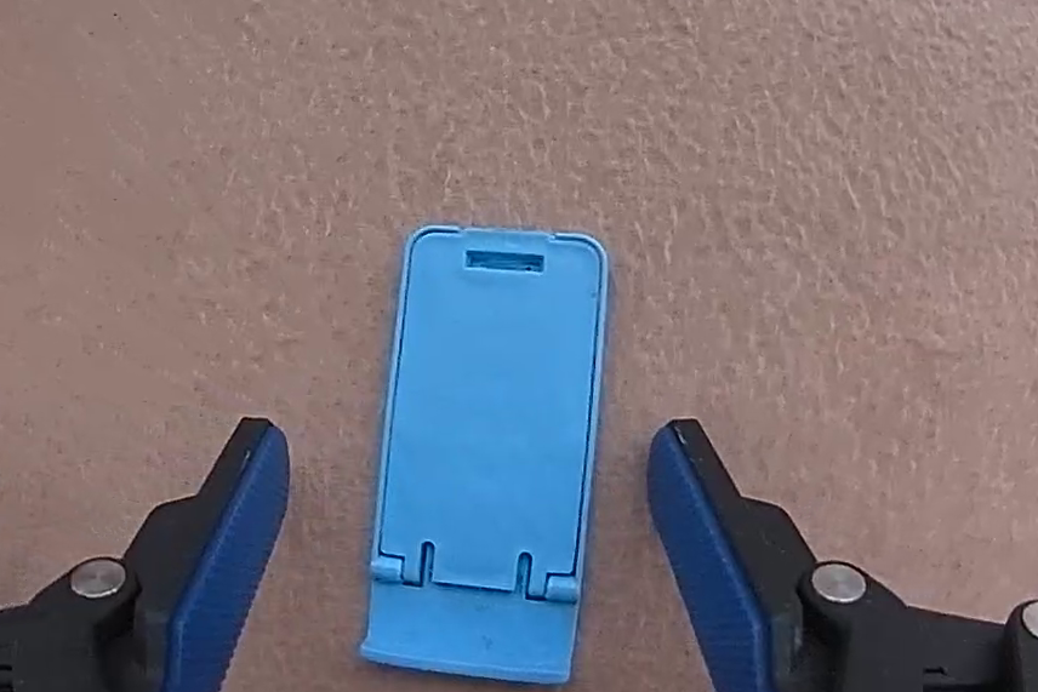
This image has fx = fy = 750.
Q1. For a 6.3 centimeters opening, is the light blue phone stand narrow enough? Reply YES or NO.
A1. YES

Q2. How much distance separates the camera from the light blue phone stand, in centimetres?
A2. Approximately 12.3 centimeters.

